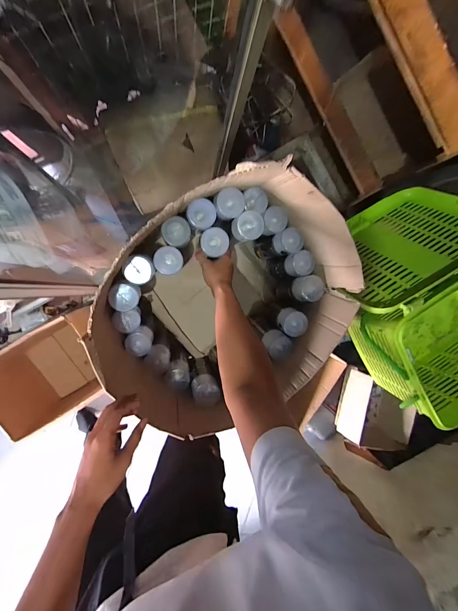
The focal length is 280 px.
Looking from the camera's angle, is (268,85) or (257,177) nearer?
(257,177)

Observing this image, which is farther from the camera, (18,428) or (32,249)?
(18,428)

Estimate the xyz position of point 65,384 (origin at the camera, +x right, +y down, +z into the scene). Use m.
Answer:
(-0.750, 0.364, 1.282)

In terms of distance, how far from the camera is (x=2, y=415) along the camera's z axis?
88.4cm

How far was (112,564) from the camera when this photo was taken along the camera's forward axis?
18.32 inches

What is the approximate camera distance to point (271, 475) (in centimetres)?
28.2

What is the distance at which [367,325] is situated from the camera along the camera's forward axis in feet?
2.256

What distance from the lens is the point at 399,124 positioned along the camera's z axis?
94.6cm

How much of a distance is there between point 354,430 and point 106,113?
1.472 m

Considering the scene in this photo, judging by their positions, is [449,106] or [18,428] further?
[18,428]

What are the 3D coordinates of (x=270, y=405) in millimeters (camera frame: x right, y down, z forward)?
(56, 134, 377)

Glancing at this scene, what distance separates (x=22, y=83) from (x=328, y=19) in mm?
855

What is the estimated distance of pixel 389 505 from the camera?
1.002 m

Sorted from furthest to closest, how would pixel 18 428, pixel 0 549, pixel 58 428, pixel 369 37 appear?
pixel 0 549 > pixel 58 428 > pixel 18 428 > pixel 369 37

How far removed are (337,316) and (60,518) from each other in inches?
22.71

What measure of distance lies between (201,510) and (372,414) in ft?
3.273

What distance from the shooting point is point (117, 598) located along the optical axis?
0.405m

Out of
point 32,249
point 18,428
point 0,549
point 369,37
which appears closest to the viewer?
point 32,249

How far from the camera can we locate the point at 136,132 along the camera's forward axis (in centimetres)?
80.8

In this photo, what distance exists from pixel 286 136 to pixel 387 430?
1.315 metres

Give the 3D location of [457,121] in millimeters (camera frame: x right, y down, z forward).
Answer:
(456, -367, 558)

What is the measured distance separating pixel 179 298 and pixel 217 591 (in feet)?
1.920

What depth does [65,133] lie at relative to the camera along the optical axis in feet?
3.252
